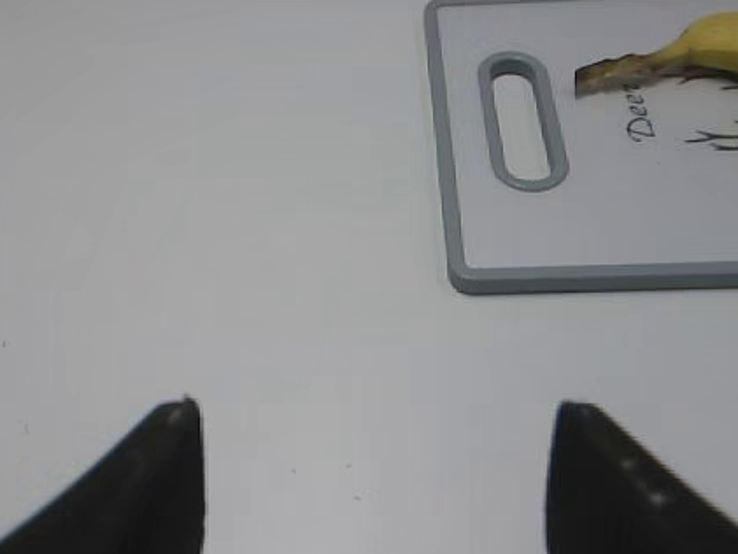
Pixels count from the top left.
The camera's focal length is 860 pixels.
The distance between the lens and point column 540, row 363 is 0.385 m.
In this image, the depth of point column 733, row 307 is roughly 0.399 m.
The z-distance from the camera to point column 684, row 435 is 0.362 m.
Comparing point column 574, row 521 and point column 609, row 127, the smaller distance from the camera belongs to point column 574, row 521.
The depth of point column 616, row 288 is 0.408 m.
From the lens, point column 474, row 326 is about 0.397 m away.
